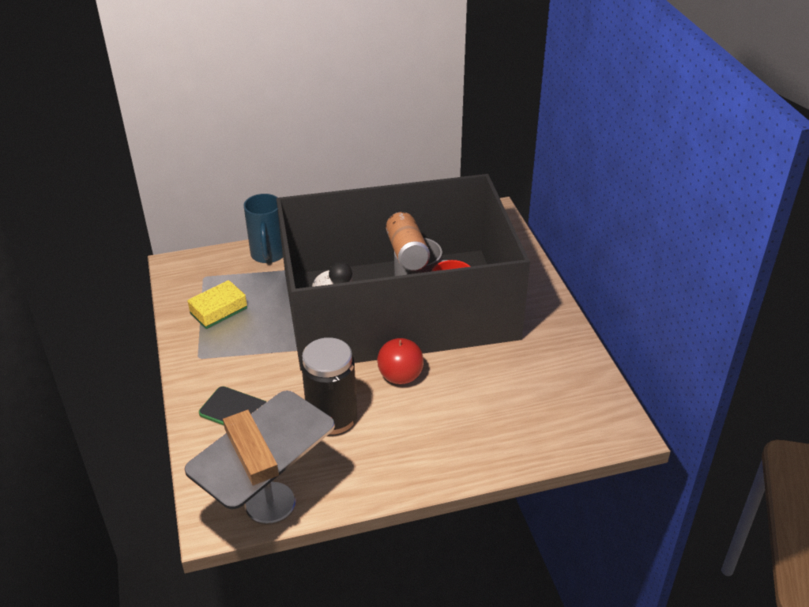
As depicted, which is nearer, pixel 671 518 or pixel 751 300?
pixel 751 300

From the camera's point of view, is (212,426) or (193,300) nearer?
(212,426)

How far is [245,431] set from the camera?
1264mm

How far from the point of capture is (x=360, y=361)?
157.9 cm

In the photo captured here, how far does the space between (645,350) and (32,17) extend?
421.9cm

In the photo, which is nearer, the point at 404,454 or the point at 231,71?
the point at 404,454

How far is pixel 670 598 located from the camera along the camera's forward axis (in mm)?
2267

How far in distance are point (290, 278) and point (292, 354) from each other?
171mm

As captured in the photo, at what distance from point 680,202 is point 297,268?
0.71 m

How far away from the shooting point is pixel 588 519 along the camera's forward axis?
1.98 metres

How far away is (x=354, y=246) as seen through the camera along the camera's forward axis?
1.74m

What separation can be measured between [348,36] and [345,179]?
1.158ft

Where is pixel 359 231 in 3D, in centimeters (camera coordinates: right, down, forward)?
(-8.2, -13.1, 172.1)

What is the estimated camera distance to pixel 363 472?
1404mm

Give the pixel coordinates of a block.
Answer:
[250, 447]

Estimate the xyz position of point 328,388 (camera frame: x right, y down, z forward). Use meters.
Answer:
(-0.111, 0.124, 1.385)

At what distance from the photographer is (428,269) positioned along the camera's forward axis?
1.62 meters

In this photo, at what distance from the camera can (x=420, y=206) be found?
1.71 m

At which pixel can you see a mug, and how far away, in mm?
[263,228], 1709 mm
